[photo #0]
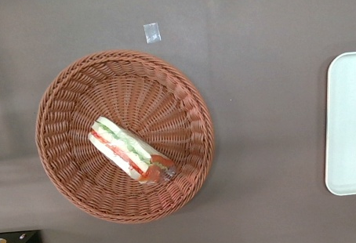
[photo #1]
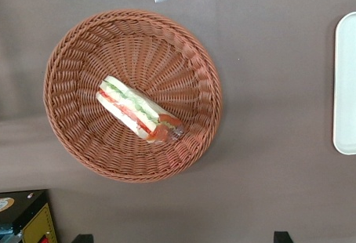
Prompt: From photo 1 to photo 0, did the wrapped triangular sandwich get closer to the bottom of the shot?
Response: yes

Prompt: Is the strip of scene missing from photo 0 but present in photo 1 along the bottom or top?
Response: bottom

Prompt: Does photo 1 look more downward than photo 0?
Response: yes

